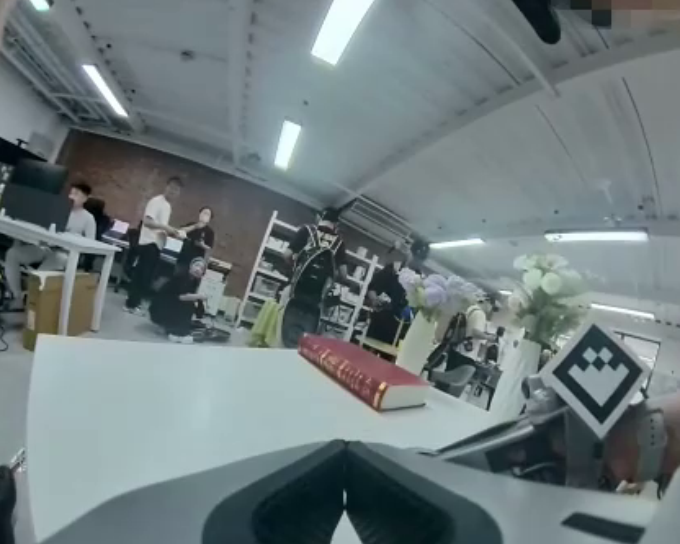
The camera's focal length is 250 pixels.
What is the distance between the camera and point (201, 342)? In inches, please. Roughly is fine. Depth: 97 in.
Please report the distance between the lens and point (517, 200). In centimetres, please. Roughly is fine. I'd estimate 280 cm.
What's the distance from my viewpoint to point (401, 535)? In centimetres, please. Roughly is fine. Maybe 6 cm.
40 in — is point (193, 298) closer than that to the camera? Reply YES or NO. NO
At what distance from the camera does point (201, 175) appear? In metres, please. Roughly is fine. Around 4.09 m.
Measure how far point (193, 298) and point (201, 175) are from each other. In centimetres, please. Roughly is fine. About 282 cm apart.
